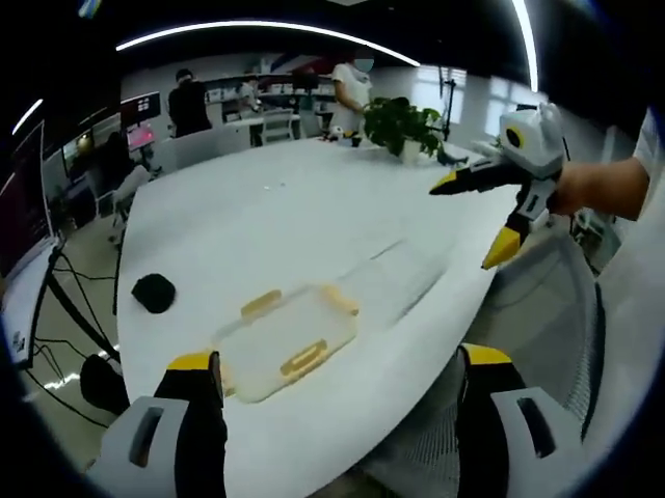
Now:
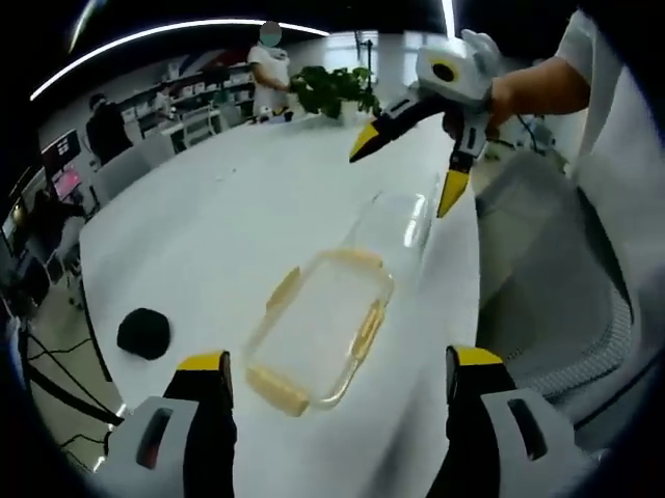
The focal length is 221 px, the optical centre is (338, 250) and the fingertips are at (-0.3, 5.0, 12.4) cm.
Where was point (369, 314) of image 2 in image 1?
[308, 349]
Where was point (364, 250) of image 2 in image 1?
[345, 295]
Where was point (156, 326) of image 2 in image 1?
[164, 291]
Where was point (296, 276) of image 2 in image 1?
[276, 296]
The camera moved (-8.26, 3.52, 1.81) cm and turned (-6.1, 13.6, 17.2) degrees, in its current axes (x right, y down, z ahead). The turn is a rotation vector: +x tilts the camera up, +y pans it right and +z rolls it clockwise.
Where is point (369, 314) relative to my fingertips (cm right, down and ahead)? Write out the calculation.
Match in image 1: (308, 349)
Lens distortion: small
Without the rotation = (308, 349) rotated by (6.1, -13.6, -17.2) degrees = (283, 338)
Shift in x = 283 - 369 = -86 px
Pixels from centre = 283 - 338 = -55 px
Depth = (focal length * move right - pixels from centre * move ahead) / shift = (221 * (-8.26) - (-55) * 1.81) / (-86) = (-1825.46 - (-99.55)) / (-86) = -1725.91 / (-86) = 20.1 cm
Right of the camera: about 2.9 cm
Down from the camera: about 6.1 cm
Offset = (right, down, depth) - fingertips = (2.9, 6.1, 20.1) - (-0.3, 5.0, 12.4) = (3.2, 1.1, 7.7) cm
Would the fingertips close on that exact spot? no
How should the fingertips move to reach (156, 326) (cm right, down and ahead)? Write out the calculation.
Match in image 1: (164, 291)
Lens distortion: too large to triangulate
Depth by eye: about 18.4 cm
Right of the camera: about -21.7 cm
Down from the camera: about 9.1 cm
Offset = (right, down, depth) - fingertips = (-21.7, 9.1, 18.4) - (-0.3, 5.0, 12.4) = (-21.4, 4.1, 6.0) cm
Would the fingertips close on that exact spot? no
